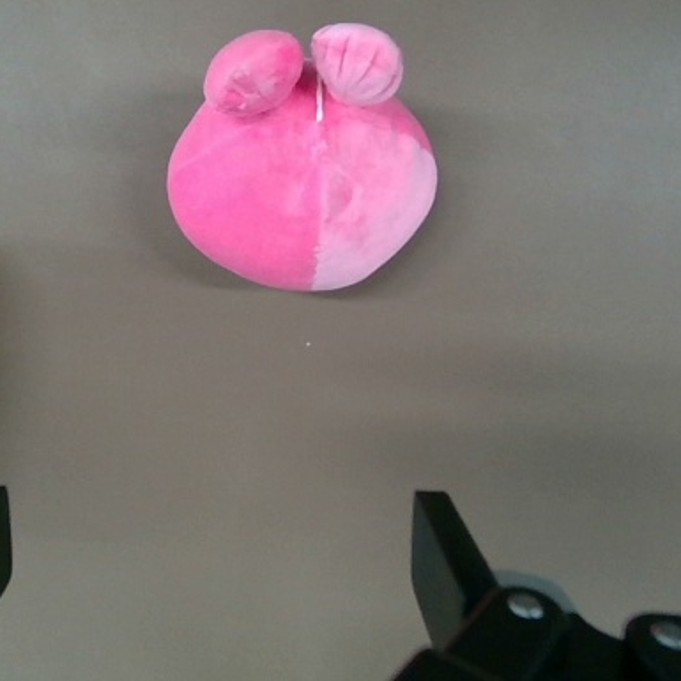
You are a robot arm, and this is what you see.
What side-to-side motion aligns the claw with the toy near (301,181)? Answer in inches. 1.4 in to the right
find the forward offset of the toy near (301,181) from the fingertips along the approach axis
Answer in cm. 26.9 cm
